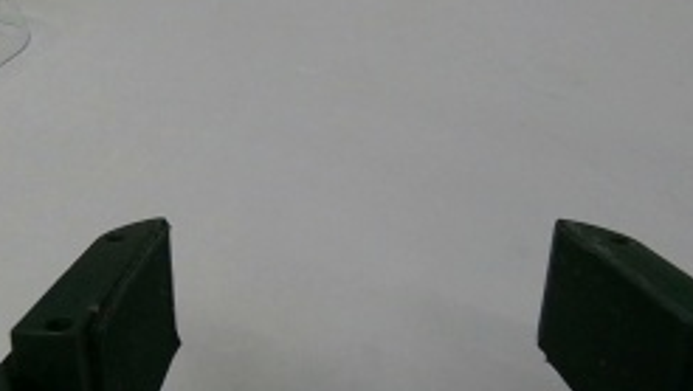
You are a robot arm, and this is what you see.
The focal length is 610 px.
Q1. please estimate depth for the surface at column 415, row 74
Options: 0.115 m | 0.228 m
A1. 0.228 m

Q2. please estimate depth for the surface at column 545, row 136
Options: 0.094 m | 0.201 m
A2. 0.201 m

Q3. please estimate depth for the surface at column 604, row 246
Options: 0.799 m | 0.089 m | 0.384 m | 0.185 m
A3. 0.089 m

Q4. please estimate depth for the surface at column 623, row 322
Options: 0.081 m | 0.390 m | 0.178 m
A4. 0.081 m

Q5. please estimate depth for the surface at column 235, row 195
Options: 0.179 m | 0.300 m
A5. 0.179 m

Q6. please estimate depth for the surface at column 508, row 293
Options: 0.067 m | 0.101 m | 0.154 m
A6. 0.154 m

